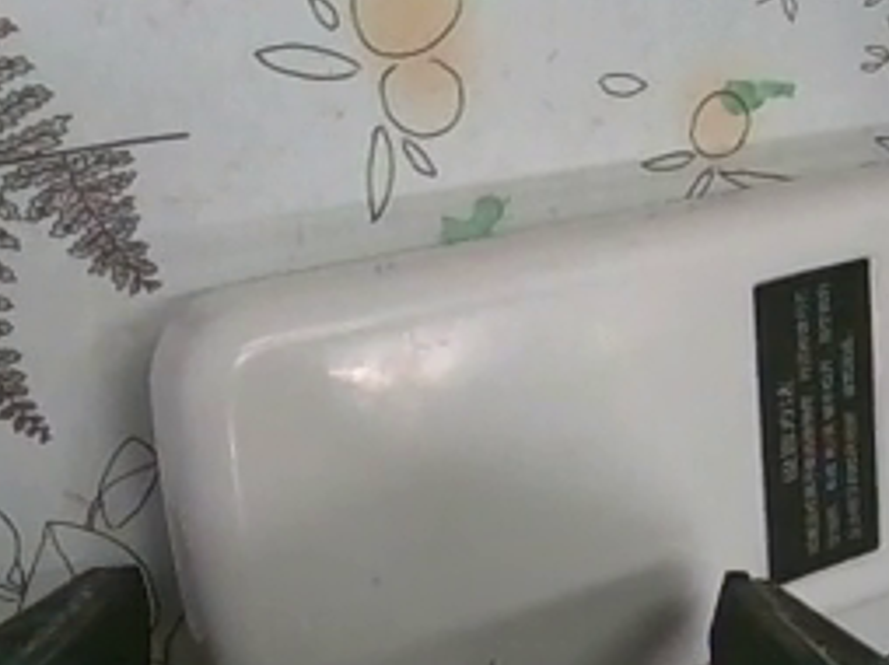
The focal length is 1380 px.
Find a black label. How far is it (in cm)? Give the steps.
Location: (813, 316)
Edge pixels: (811, 273), (825, 567)
Span in pixels = √((825 - 811)² + (567 - 273)²) = 294 px
Physical span ≈ 3.6 cm
Depth = focal length · physical span / span in pixels = 1380 · 3.6 / 294 = 16.9 cm
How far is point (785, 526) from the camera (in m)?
0.161
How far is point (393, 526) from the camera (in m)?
0.140
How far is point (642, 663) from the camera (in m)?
0.157
